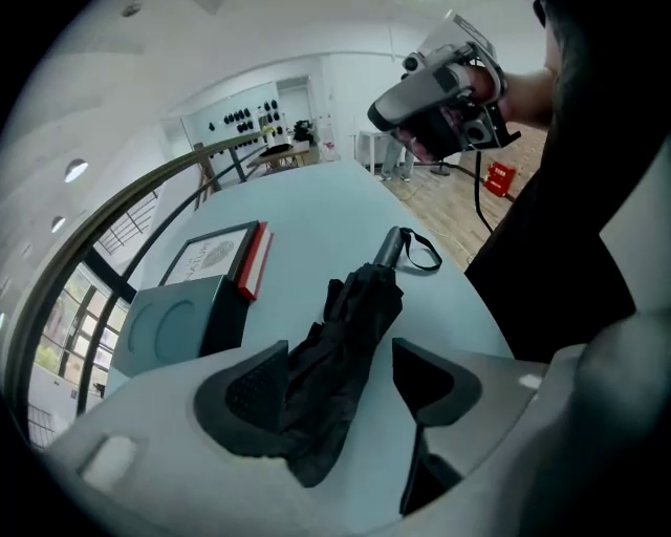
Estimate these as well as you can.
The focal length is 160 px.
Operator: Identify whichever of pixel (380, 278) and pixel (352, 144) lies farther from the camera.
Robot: pixel (352, 144)
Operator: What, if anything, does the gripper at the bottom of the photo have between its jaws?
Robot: A folded black umbrella lies between its open jaws, though it doesn't look firmly gripped.
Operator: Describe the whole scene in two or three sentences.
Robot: A wide-angle view shows a pale table in a bright, white-walled room, with a folded black umbrella, a framed picture, a red-edged item and a grey-teal box on it. A curved railing runs along the left, and a person in dark clothing on the right holds a grey and black device. Another person's legs and a red object on the wooden floor can be seen in the background.
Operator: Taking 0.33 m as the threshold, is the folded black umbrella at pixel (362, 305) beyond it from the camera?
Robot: nope
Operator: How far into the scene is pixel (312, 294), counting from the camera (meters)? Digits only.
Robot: 0.233
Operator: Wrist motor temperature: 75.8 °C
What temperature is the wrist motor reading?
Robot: The wrist motor reads 75.8 °C.
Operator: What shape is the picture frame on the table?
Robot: The picture frame is rectangular.
